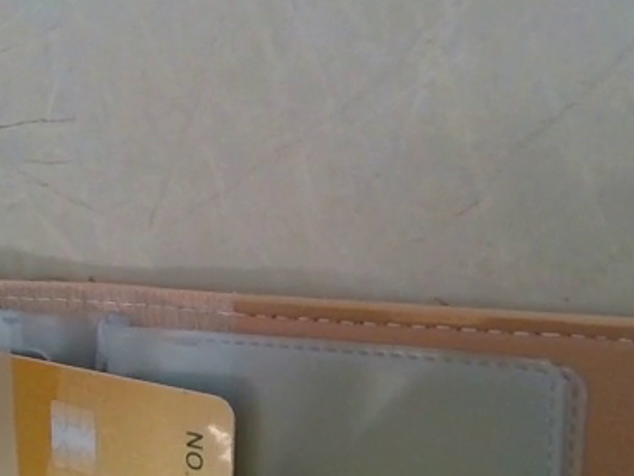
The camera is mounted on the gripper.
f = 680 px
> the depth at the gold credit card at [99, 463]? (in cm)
Roughly 10.5 cm from the viewpoint.
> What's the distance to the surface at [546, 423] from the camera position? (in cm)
Somewhere near 8.5 cm.
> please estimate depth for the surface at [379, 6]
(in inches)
The surface at [379, 6] sits about 3.5 in away.
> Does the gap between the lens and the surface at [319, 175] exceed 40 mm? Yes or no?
Yes
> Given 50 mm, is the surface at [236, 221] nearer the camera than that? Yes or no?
No
